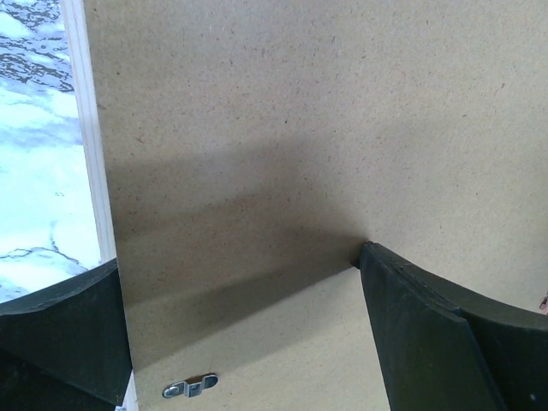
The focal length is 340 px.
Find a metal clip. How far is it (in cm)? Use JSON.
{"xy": [191, 387], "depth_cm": 13.5}
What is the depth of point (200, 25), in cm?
8.8
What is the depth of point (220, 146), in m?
0.103
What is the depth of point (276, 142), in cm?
11.0
